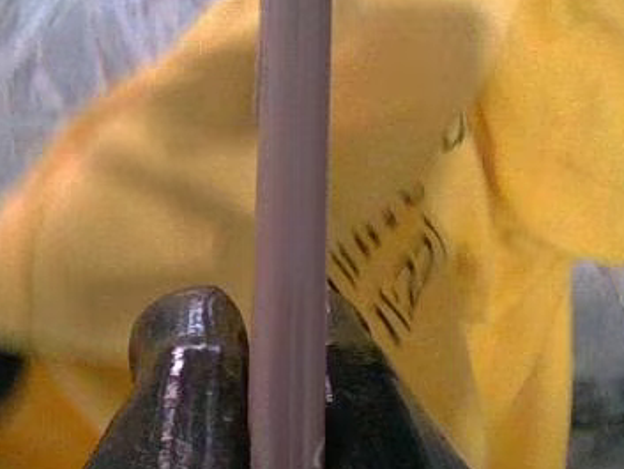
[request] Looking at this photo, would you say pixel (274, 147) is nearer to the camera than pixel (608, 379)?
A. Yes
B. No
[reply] A
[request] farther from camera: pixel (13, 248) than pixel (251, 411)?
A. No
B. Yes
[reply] B
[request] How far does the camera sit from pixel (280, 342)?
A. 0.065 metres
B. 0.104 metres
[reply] A
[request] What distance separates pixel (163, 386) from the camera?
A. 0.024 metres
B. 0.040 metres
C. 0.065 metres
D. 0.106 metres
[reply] C
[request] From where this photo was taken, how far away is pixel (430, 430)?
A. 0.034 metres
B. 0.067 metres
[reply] B
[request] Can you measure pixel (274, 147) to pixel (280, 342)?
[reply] 0.019 metres.
